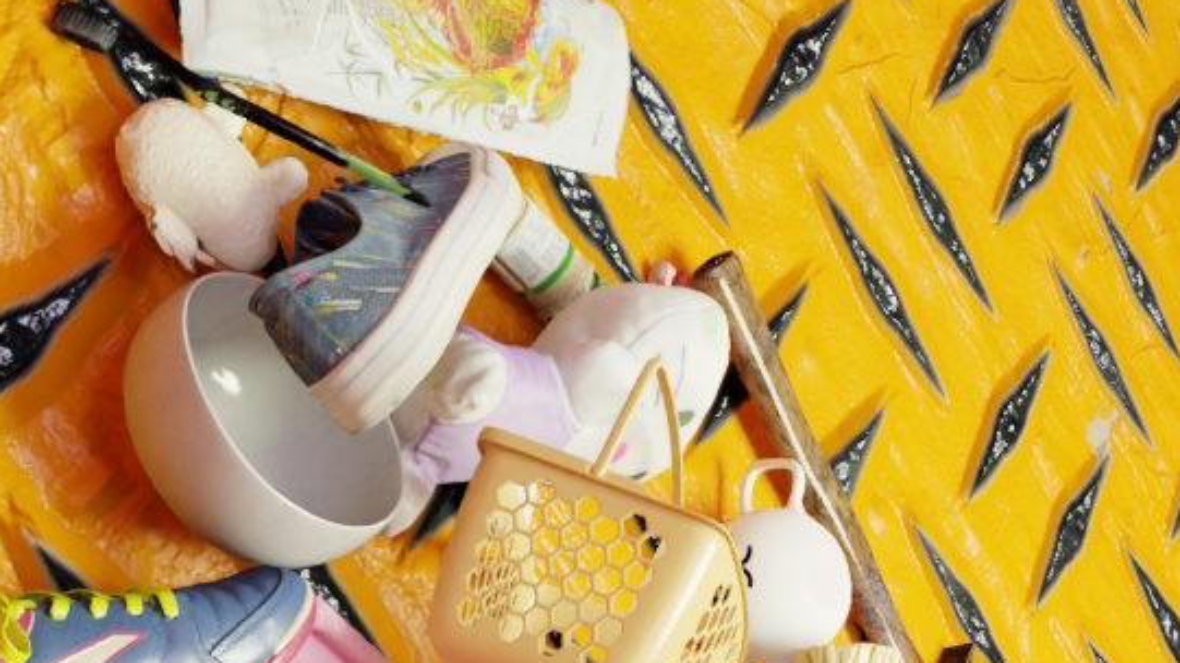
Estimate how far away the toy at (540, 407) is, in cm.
99.2
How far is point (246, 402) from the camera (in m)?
0.840
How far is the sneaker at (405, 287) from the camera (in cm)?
90.9
